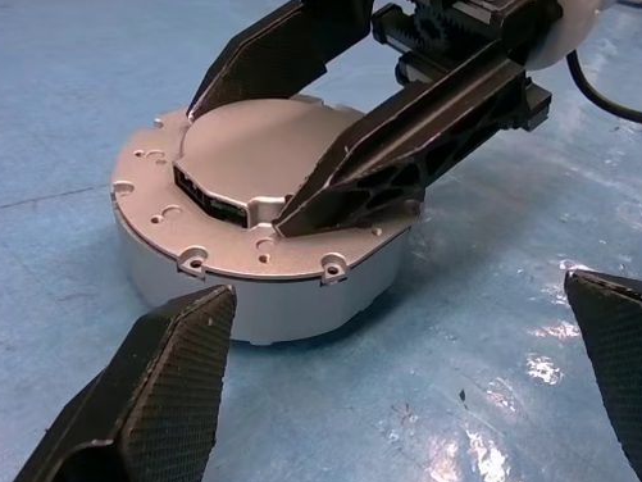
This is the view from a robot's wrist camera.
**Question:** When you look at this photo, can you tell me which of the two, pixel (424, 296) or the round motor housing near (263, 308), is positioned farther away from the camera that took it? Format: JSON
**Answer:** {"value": "pixel (424, 296)"}

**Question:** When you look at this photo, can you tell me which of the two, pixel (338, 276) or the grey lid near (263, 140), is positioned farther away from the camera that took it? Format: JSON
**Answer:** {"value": "grey lid near (263, 140)"}

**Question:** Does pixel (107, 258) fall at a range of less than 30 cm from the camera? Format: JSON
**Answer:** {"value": true}

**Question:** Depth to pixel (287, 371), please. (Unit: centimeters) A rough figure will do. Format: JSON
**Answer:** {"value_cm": 15}

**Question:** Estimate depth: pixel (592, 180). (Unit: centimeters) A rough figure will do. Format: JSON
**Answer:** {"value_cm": 26}

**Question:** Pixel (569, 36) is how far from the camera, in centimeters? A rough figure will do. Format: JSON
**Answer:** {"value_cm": 14}

